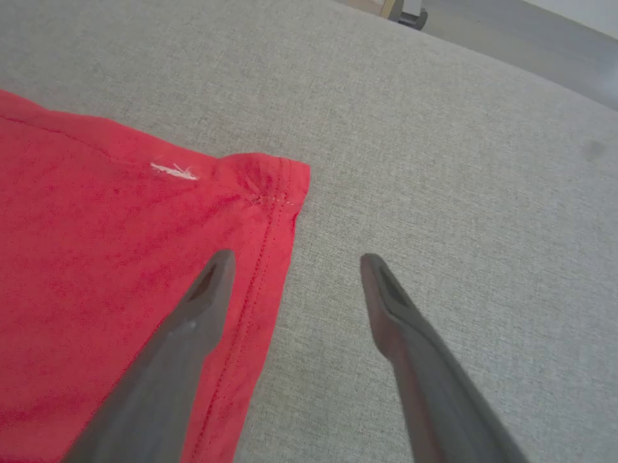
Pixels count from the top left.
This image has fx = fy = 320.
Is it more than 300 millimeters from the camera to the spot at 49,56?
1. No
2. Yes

1

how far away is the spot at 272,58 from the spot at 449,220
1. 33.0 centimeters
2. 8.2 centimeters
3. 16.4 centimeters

3

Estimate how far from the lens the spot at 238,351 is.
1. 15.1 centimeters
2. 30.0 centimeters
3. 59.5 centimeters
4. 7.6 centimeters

1

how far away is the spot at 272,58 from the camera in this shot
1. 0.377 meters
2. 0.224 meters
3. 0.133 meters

2

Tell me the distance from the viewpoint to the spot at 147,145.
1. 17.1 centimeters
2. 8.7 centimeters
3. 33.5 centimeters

1

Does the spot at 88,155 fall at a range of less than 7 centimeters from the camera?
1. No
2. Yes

1

